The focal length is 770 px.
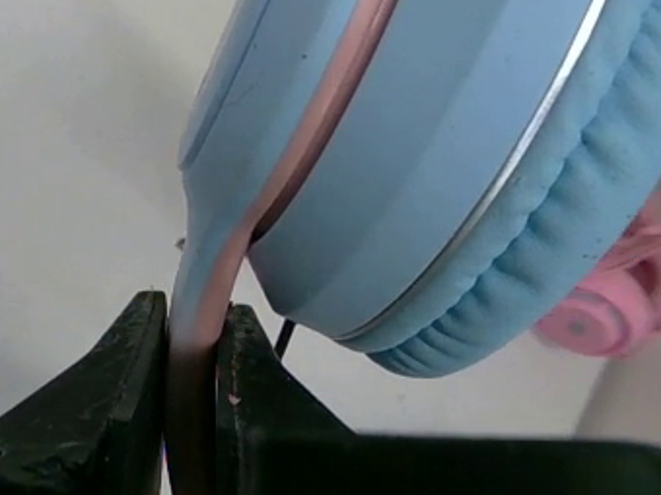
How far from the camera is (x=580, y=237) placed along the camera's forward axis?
0.10 meters

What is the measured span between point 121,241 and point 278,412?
39.4cm

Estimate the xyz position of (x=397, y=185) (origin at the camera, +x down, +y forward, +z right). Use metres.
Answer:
(-0.008, 0.100, 0.008)

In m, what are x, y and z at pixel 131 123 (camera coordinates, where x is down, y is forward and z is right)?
(-0.076, 0.455, -0.122)

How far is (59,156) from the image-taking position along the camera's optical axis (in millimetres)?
426

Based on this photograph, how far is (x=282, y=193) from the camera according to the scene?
0.11m

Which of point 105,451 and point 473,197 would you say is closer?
point 105,451

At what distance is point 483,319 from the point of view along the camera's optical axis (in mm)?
114

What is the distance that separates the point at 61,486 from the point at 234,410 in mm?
34

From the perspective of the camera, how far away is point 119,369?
0.10 m

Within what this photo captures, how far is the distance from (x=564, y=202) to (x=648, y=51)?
21 mm

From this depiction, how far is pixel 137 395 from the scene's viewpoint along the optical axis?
0.317 feet

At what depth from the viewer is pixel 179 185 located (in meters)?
0.49

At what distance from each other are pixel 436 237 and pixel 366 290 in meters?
0.01

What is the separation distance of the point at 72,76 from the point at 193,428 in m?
0.35

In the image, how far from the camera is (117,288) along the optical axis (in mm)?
466

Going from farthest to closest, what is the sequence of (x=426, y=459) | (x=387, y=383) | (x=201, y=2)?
(x=387, y=383), (x=201, y=2), (x=426, y=459)

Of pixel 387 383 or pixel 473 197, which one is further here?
pixel 387 383

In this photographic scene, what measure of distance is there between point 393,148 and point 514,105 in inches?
0.59

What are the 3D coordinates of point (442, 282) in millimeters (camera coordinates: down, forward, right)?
(5, 109, 15)

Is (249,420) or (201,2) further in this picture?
(201,2)

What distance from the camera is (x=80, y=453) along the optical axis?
72 mm

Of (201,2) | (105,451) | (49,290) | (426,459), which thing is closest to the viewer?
(426,459)
